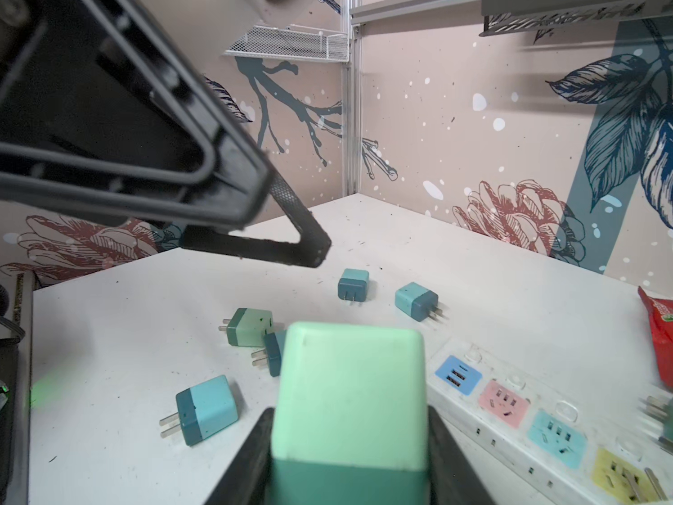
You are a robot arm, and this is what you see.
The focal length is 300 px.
Give me the depth of the plug at pixel [347, 403]. A rough figure will do.
3 inches
Using depth, how far is the plug at pixel [347, 403] from pixel [522, 6]? A rough figure will do.
20 inches
depth from camera for pixel [511, 264]
A rough figure will do.
21 inches
Which lies at the greater depth: pixel [411, 377] or pixel [474, 295]?
pixel [474, 295]
Judge whether pixel [172, 462] lies more than 15 inches away from the camera. Yes or no?
no
